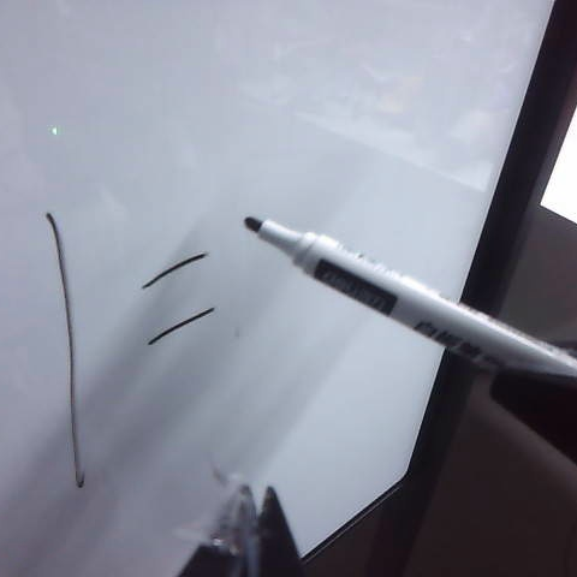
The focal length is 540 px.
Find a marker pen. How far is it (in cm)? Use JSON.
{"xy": [469, 333], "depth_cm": 16.6}
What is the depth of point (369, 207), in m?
0.27
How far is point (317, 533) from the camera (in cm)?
44.7
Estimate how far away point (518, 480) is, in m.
1.33
